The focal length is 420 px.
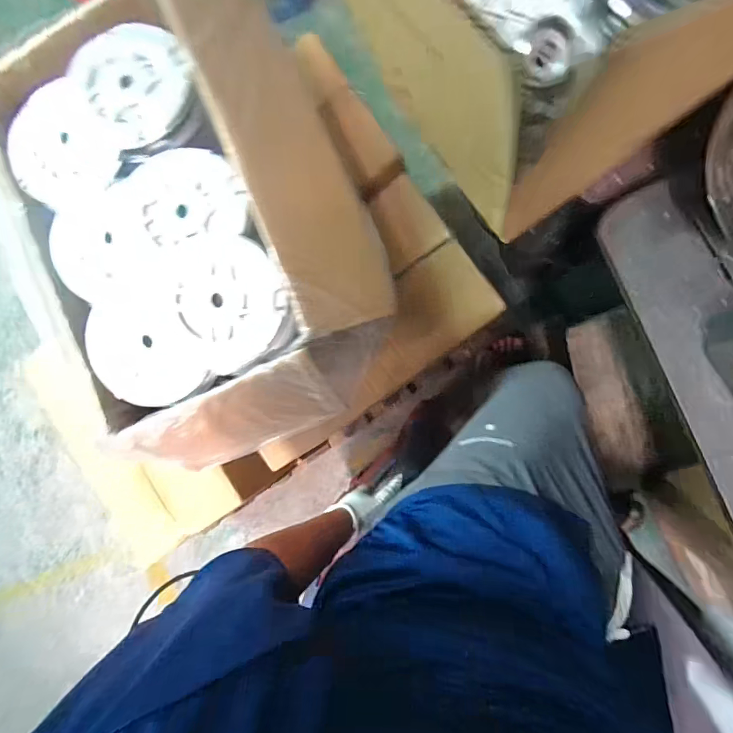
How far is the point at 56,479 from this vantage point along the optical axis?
56.75 inches

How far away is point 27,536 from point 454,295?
1.769m

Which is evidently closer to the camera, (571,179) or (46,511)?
(571,179)

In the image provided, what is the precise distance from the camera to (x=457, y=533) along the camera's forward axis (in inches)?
16.79

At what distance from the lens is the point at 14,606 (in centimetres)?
149.1

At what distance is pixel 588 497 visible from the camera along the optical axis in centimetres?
48.9

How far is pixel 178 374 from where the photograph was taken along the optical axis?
46.1cm

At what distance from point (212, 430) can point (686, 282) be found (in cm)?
55.1

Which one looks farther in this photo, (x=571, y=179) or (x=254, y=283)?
(x=571, y=179)

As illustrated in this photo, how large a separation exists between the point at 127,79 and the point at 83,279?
21.9 cm

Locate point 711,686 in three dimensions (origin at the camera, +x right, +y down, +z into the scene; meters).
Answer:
(0.233, 0.216, 0.281)

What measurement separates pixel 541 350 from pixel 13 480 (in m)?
1.765

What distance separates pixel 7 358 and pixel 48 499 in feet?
1.751

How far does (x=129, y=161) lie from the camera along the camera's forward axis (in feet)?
1.484

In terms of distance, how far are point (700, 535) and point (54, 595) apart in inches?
73.60

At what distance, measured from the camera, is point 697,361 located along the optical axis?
45.3 cm

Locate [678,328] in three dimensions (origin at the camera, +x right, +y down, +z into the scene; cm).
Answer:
(34.3, -4.2, 45.6)

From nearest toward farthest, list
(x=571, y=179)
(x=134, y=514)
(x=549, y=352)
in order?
(x=571, y=179), (x=549, y=352), (x=134, y=514)

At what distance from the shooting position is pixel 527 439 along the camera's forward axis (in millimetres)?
480

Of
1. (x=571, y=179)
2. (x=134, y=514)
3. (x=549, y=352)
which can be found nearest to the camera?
(x=571, y=179)

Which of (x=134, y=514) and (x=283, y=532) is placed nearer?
(x=283, y=532)

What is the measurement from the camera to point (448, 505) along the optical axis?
1.453 ft

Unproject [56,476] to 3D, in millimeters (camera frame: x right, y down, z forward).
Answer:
(-1072, 379, 1438)
